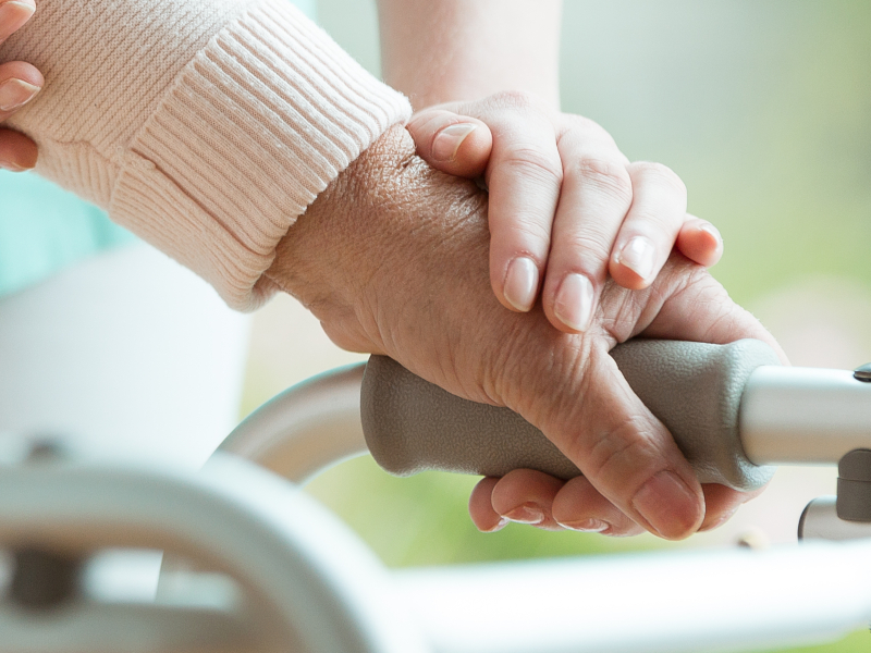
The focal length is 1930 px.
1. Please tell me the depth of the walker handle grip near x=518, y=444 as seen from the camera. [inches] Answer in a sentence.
The walker handle grip near x=518, y=444 has a depth from the camera of 20.2 inches.
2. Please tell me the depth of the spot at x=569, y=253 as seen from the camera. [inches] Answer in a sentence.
The spot at x=569, y=253 has a depth from the camera of 19.7 inches.
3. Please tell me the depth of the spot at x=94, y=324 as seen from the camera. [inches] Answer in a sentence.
The spot at x=94, y=324 has a depth from the camera of 28.9 inches.
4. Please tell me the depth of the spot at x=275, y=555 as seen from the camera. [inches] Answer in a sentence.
The spot at x=275, y=555 has a depth from the camera of 12.2 inches.
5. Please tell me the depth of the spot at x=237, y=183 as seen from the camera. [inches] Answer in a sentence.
The spot at x=237, y=183 has a depth from the camera of 21.6 inches.
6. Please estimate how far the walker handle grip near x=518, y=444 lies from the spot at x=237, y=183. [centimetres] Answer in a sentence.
The distance separating the walker handle grip near x=518, y=444 and the spot at x=237, y=183 is roughly 10.9 centimetres.
